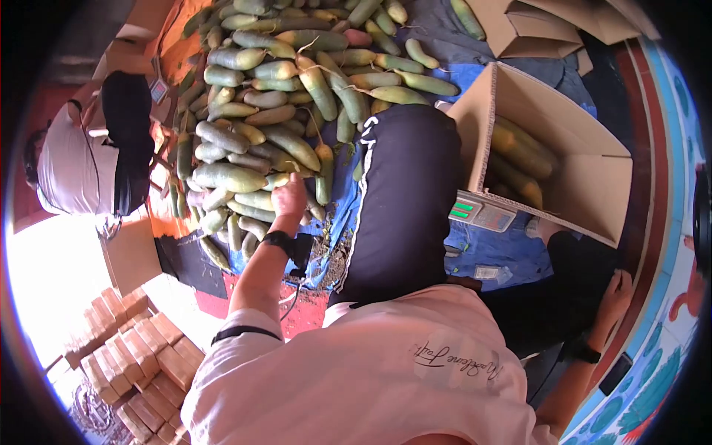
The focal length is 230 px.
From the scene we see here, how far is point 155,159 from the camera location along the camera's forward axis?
674mm

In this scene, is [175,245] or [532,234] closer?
[532,234]

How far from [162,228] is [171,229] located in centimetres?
7.8

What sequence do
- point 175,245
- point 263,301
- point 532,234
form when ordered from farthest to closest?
point 175,245 → point 532,234 → point 263,301

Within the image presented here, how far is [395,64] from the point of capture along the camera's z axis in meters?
0.565

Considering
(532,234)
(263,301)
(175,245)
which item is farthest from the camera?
(175,245)

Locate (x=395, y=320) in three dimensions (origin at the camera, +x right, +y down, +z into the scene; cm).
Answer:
(3.7, 10.9, 23.3)

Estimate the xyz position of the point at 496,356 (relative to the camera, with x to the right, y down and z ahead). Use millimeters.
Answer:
(159, 158, 199)

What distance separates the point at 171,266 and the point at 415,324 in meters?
1.291

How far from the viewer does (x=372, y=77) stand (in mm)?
543

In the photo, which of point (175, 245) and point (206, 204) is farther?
point (175, 245)

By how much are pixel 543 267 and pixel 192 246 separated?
1.529 metres

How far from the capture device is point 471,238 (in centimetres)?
68.9

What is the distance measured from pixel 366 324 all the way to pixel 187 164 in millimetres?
779

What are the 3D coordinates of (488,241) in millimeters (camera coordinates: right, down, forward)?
(427, 65, 688)

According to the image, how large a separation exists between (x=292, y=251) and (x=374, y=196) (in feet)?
0.814

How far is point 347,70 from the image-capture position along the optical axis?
569 millimetres

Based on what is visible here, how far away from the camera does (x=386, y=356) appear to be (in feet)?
0.662

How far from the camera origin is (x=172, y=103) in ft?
2.244

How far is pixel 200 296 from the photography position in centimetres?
92.9

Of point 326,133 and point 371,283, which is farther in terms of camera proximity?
point 326,133

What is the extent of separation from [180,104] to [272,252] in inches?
32.91

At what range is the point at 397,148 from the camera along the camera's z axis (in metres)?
0.236
